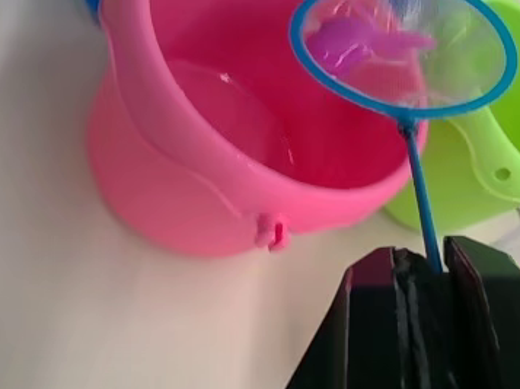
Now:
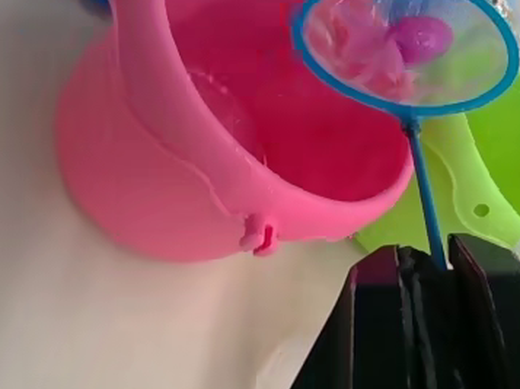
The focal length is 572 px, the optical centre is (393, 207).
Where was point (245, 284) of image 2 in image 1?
[283, 269]
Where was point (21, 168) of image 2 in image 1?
[61, 189]
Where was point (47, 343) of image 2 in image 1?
[106, 344]
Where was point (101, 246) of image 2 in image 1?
[143, 251]
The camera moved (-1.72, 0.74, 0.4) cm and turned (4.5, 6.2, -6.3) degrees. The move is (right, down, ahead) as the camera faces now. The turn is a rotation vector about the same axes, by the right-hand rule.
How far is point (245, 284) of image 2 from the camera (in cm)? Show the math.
In image 1: (283, 269)
Lens distortion: small
Corrected for the turn = (283, 269) rotated by (-4.5, -6.2, 6.3) degrees = (207, 301)
Shift in x = 207 - 245 = -38 px
Pixels from centre = 207 - 393 = -186 px
Depth = (focal length * move right - pixels from centre * move ahead) / shift = (572 * (-1.72) - (-186) * 0.4) / (-38) = (-983.84 - (-74.4)) / (-38) = -909.44 / (-38) = 23.9 cm
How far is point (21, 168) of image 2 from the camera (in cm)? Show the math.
In image 1: (61, 189)
Lens distortion: small
Corrected for the turn = (61, 189) rotated by (-4.5, -6.2, 6.3) degrees = (-25, 192)
Shift in x = -25 - 21 = -46 px
Pixels from centre = -25 - 393 = -418 px
Depth = (focal length * move right - pixels from centre * move ahead) / shift = (572 * (-1.72) - (-418) * 0.4) / (-46) = (-983.84 - (-167.2)) / (-46) = -816.64 / (-46) = 17.8 cm
